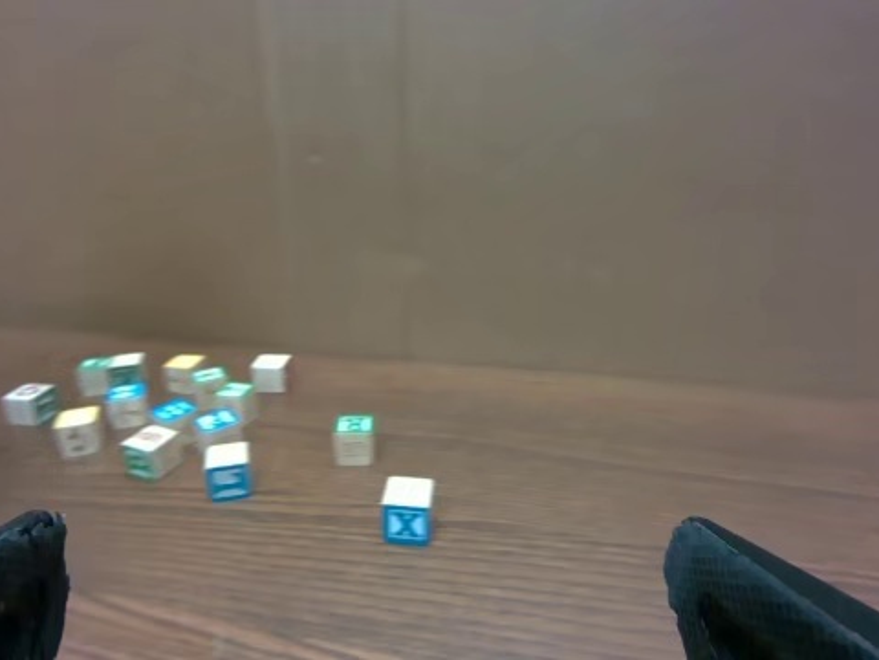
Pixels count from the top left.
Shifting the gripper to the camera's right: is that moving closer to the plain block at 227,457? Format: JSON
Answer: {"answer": "no"}
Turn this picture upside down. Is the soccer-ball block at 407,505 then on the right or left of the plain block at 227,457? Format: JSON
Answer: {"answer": "left"}
